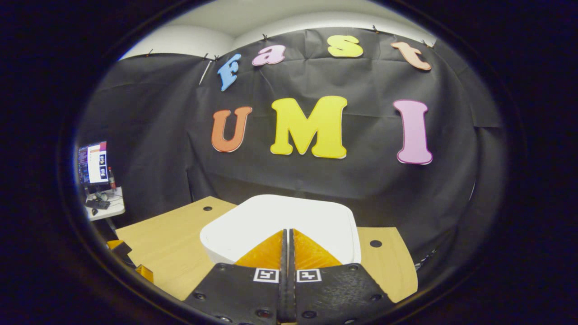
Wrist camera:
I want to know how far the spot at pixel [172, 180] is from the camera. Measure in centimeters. 79.0 centimeters.
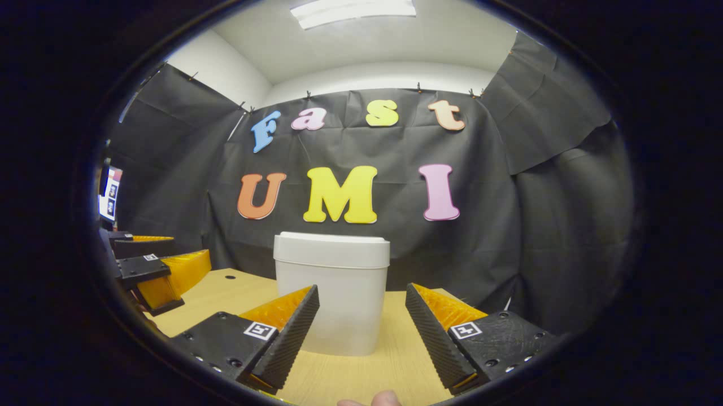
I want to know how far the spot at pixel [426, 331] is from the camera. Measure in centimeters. 8.5 centimeters.
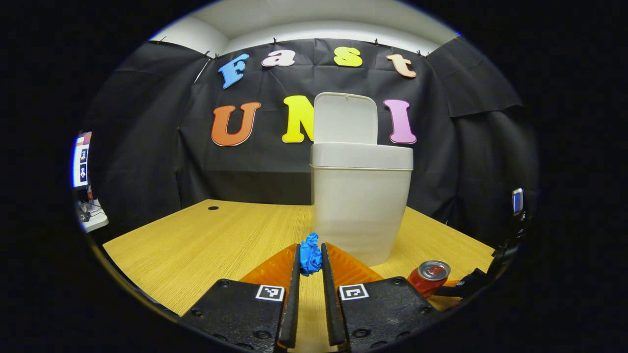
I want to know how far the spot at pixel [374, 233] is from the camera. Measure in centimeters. 25.6 centimeters.
